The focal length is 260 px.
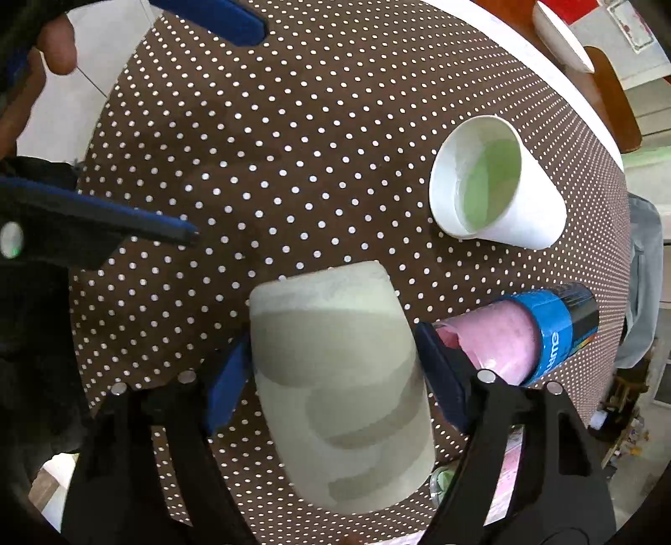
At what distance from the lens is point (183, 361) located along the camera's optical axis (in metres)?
0.112

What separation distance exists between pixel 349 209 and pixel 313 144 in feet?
0.127

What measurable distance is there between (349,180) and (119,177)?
0.130 m

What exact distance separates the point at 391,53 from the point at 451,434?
27.2 cm

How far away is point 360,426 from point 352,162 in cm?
12.0

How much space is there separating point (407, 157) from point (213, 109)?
111 millimetres

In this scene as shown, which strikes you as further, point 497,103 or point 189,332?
point 497,103

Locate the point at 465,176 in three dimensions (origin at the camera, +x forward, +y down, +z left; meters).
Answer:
(0.140, -0.051, -0.081)

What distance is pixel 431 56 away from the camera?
0.445ft

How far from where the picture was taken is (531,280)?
0.157 m

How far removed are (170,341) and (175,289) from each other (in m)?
0.029

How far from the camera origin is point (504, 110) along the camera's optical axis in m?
0.150

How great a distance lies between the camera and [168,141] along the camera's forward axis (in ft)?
0.353

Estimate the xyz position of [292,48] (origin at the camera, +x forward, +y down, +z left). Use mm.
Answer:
(117, -128, 26)

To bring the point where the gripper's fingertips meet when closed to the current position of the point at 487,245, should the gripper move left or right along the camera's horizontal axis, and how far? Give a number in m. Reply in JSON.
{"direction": "right", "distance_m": 0.098}

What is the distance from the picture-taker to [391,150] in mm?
132

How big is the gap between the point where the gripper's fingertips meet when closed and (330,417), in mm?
56

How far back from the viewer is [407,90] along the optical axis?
13.2 cm

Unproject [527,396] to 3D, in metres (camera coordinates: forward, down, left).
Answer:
(0.060, 0.046, -0.065)

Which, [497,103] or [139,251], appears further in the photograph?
[497,103]

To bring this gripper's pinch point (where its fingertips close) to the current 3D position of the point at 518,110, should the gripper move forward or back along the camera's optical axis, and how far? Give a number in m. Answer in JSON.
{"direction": "forward", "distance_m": 0.025}

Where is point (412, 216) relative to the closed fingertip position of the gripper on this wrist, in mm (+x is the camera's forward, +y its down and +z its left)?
(7, -60, -41)

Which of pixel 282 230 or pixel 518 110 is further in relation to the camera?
pixel 518 110

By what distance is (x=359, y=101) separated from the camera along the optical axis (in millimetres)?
127

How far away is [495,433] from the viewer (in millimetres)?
46
